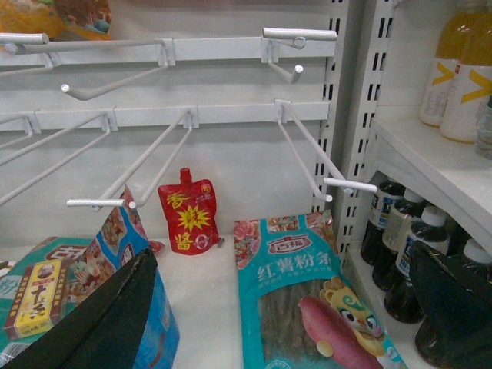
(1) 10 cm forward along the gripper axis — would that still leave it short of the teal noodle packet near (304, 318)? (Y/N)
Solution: Y
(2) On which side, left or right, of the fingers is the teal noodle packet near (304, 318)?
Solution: right
